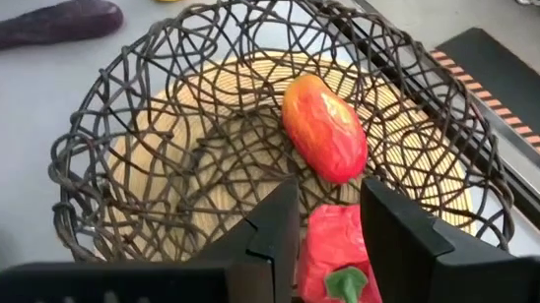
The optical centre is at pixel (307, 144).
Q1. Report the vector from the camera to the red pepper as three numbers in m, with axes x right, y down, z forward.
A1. (0.018, 0.071, 0.213)

